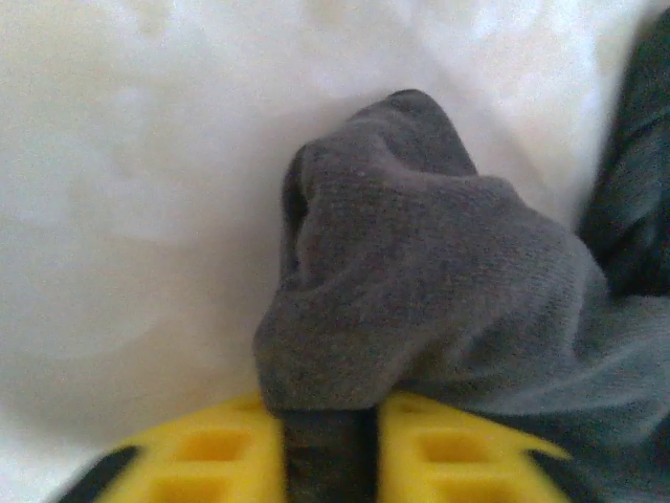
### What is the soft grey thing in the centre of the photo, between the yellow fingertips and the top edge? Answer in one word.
Cloth

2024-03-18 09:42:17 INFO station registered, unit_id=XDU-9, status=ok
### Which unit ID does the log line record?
XDU-9

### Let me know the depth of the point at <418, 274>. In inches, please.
2.7 inches.

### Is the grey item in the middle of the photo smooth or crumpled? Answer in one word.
Crumpled

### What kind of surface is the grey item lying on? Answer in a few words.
A pale, mottled surface

